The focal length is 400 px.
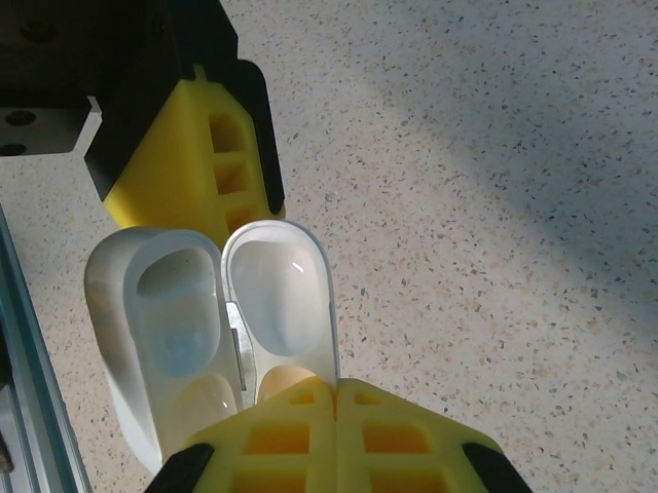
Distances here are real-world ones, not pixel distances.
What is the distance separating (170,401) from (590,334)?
197mm

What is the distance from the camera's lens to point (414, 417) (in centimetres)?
7.1

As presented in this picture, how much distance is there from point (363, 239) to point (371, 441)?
19.8 centimetres

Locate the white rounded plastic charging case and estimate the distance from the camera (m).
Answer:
(166, 319), 0.085 m

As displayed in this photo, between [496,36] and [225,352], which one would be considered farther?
[496,36]

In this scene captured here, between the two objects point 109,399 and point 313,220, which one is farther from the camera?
point 109,399

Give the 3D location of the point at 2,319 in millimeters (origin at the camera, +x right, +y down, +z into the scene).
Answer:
(-333, 70, 404)

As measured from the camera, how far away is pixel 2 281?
425 millimetres

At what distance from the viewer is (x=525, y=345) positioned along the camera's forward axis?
207 millimetres

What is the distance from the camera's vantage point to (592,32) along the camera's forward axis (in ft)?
0.775

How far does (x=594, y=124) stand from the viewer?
0.222m

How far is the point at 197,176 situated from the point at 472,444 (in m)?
0.082

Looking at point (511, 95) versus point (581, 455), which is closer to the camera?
point (581, 455)

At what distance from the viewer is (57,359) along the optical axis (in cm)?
35.5

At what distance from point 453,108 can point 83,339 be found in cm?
35.2

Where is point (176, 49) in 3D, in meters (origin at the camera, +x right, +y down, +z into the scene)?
(-0.037, -0.048, 0.095)

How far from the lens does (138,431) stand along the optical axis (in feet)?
0.286

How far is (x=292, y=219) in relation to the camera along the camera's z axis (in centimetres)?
28.9
